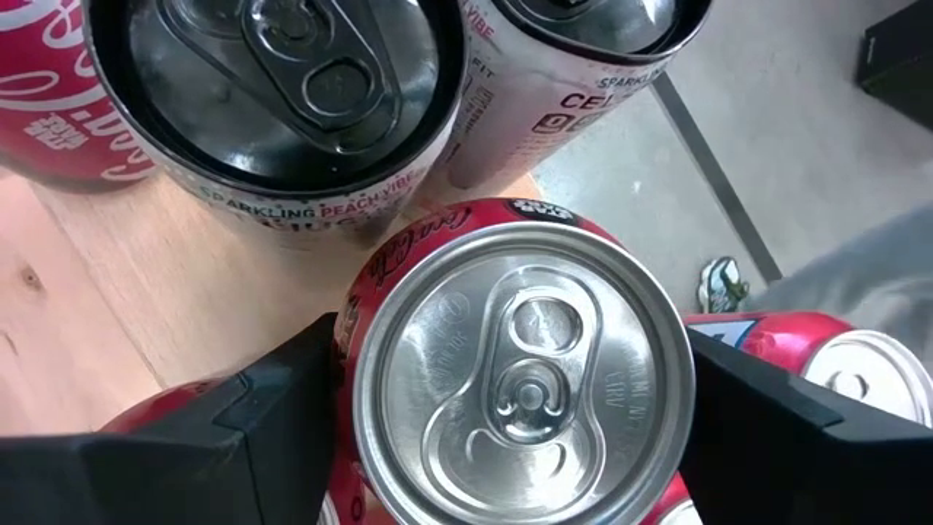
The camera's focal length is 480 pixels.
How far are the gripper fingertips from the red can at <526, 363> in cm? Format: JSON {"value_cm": 3.5}
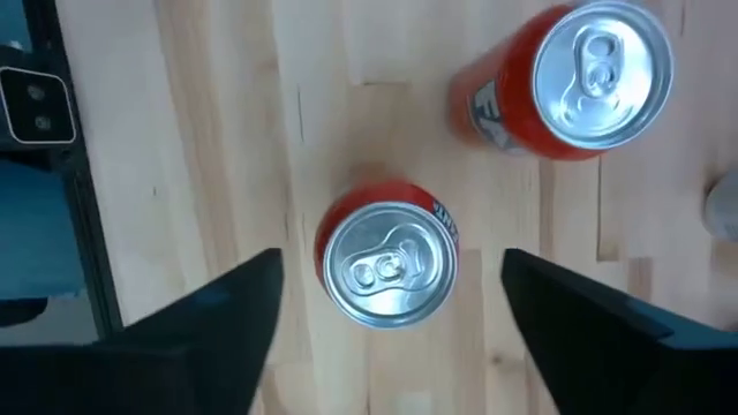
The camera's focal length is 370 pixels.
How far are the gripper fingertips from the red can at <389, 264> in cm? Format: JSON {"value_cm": 4.5}
